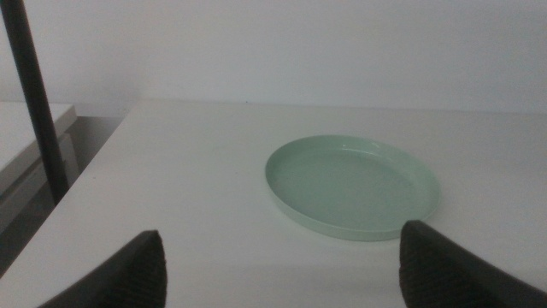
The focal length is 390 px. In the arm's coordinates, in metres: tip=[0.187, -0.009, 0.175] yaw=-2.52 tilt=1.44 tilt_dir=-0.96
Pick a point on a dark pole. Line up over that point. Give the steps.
Dark pole: at (38, 102)
Where the gripper would land: below the picture
Gap right in the picture: about -0.225 m
Gap up in the picture: about 0.265 m
Picture right, in the arm's axes = (cos(yaw), sin(yaw)) = (cos(-2.52), sin(-2.52)) = (-0.813, -0.582)
Picture up, in the arm's axes = (-sin(yaw), cos(yaw)) = (0.582, -0.813)
Move = gap right * picture right + gap up * picture up = -0.225 * (-0.813, -0.582) + 0.265 * (0.582, -0.813) = (0.337, -0.084) m
Goal = tip + move = (0.187, -0.009) + (0.337, -0.084) = (0.524, -0.093) m
Length of the move = sqrt(0.337^2 + (-0.084)^2) = 0.347 m
Already lined up (within 0.02 m)? 0.347 >= 0.02, so no
